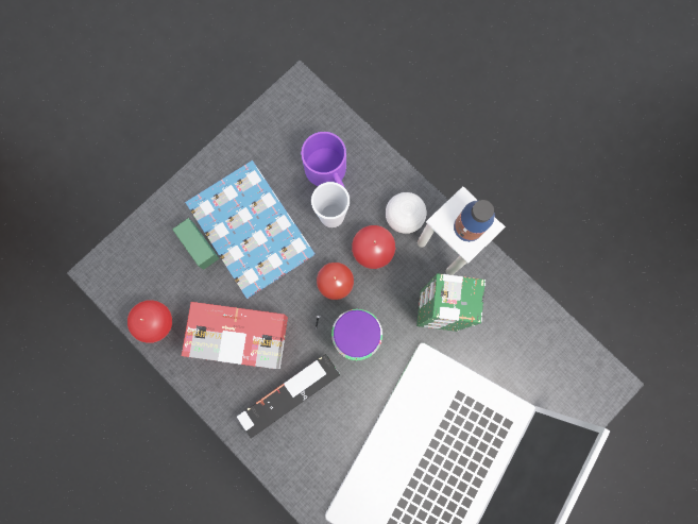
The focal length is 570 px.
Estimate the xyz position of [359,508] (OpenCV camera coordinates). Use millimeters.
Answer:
(18, 424, 974)

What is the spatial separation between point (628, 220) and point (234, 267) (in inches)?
51.33

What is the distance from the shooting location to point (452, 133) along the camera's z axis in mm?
1827

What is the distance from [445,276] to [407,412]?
287 mm

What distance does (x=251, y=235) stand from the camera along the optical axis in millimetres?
1064

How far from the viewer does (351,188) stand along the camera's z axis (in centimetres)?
109.0

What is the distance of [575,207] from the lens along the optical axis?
5.852ft

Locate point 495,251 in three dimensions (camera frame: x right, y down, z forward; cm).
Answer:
(27.3, -2.0, 106.9)

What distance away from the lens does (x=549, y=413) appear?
37.41 inches

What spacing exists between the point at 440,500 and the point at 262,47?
1497 millimetres

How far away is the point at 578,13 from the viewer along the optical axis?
1904mm

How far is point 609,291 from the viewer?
1.736 m

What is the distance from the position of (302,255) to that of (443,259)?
0.263m

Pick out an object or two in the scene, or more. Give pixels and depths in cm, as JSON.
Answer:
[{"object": "bottle", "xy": [474, 220], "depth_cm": 82.7}, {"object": "cup", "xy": [330, 203], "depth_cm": 107.2}, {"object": "ball", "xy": [406, 213], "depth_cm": 100.6}, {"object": "box", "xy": [235, 335], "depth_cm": 97.8}]

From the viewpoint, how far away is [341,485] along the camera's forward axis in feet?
3.223
